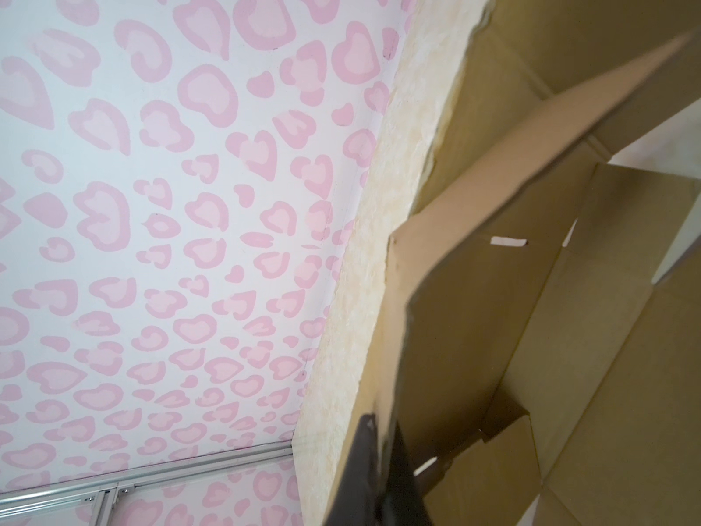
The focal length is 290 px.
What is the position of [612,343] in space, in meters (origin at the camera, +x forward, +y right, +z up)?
(0.158, 0.153, -0.044)

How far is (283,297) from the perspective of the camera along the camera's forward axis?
24.33 inches

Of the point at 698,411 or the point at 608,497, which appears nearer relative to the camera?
the point at 698,411

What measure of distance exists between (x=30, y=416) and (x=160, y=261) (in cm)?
38.1

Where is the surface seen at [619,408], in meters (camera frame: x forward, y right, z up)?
(0.155, 0.154, -0.078)

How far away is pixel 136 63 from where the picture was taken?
15.38 inches

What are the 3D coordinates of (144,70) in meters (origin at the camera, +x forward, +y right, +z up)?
(0.396, -0.256, 0.226)

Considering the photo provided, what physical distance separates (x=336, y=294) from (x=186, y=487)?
0.596 m

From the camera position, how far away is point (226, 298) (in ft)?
1.915

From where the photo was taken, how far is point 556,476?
176mm

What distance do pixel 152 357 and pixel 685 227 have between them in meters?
0.745

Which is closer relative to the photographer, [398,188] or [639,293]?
[639,293]

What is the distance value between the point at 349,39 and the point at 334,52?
2.8 cm

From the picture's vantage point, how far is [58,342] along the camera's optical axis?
0.539m

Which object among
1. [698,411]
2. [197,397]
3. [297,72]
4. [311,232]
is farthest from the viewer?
[197,397]

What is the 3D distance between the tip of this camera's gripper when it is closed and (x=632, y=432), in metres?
0.163

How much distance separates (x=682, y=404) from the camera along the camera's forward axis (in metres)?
0.134

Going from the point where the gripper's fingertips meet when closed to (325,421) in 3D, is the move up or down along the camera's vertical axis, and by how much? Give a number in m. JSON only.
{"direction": "down", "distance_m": 0.244}

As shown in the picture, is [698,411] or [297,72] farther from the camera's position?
[297,72]

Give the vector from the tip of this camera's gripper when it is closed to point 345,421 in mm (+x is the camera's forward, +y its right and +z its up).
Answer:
(412, -13, -203)

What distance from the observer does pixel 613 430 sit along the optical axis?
0.156 metres

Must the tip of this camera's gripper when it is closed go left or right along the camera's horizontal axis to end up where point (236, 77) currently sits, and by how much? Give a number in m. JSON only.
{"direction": "left", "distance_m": 0.161}

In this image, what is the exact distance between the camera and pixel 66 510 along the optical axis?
26.14 inches

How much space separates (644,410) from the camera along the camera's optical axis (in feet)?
0.479

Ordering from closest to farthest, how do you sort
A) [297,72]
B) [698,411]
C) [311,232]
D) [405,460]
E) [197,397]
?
1. [405,460]
2. [698,411]
3. [297,72]
4. [311,232]
5. [197,397]

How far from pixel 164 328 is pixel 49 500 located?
442 mm

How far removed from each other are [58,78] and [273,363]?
551mm
